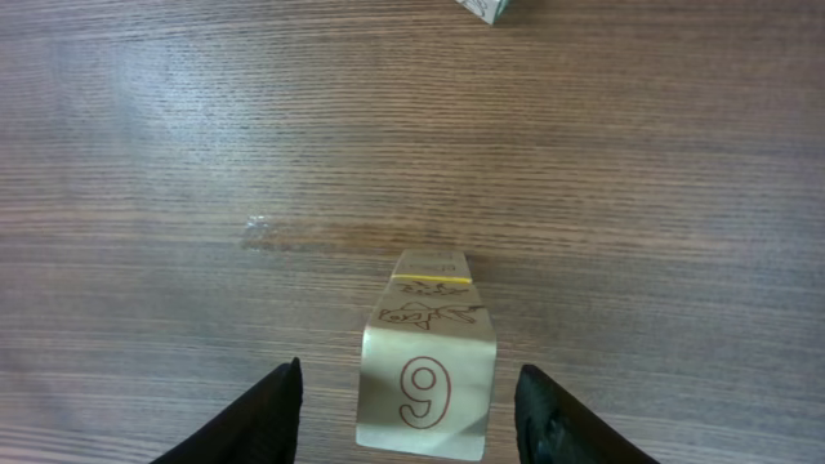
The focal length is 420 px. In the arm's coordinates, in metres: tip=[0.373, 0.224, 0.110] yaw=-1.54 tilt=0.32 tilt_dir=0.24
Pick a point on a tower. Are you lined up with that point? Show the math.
Tower: pixel (428, 371)
Going straight down, the gripper lands at: (407, 384)
Gap right in the image ~ 0.005 m
Gap up in the image ~ 0.004 m
Image right, in the arm's axes = (cos(yaw), sin(yaw)) = (cos(-1.54), sin(-1.54)) = (0.031, -1.000)
Image up, in the arm's axes = (-sin(yaw), cos(yaw)) = (1.000, 0.031)
Move = gap right * image right + gap up * image up = 0.005 * (0.031, -1.000) + 0.004 * (1.000, 0.031) = (0.004, -0.005) m
New position = tip + move = (0.373, 0.224) + (0.004, -0.005) = (0.377, 0.219) m
Distance to move = sqrt(0.004**2 + (-0.005)**2) = 0.006 m
Lined up (within 0.02 m)? 0.006 < 0.02, so yes
